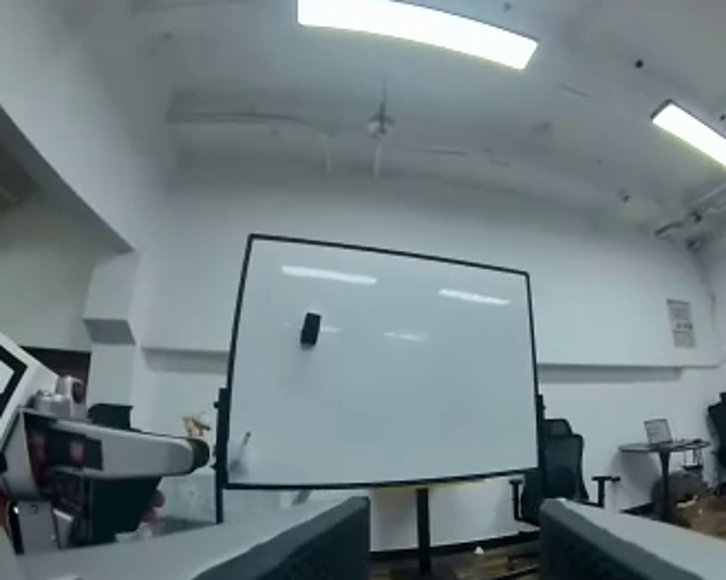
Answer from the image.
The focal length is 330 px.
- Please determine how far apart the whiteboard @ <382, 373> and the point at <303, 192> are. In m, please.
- approximately 2.14 m
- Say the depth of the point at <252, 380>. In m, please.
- approximately 1.17 m
